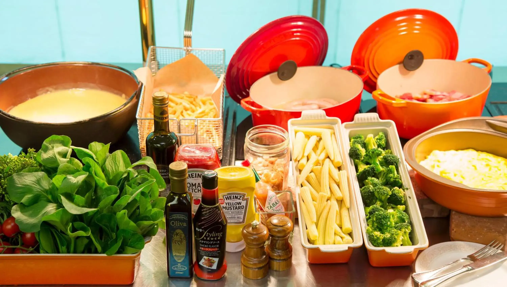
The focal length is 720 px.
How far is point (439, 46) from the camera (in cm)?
192.0
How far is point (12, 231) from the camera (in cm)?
133.5
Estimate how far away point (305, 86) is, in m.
1.908
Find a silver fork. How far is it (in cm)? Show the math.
Pixel: (469, 257)
Edges: (413, 280), (503, 244)
Apparent size = sqrt((503 - 413)^2 + (280 - 244)^2) = 97 px
Real size: about 18.9 cm
Distance from the camera = focal length * real size / apparent size = 720 * 18.9 / 97 = 140.3 cm
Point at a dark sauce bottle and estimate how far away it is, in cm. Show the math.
Pixel: (178, 224)
Edges: (177, 161), (179, 276)
Apparent size = sqrt((179 - 177)^2 + (276 - 161)^2) = 115 px
Real size: about 21.1 cm
Distance from the camera = focal length * real size / apparent size = 720 * 21.1 / 115 = 132.1 cm
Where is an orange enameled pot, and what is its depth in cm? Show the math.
Pixel: (436, 81)
Edges: (376, 105), (490, 80)
Apparent size = sqrt((490 - 376)^2 + (105 - 80)^2) = 117 px
Real size: about 29.3 cm
Distance from the camera = focal length * real size / apparent size = 720 * 29.3 / 117 = 180.3 cm
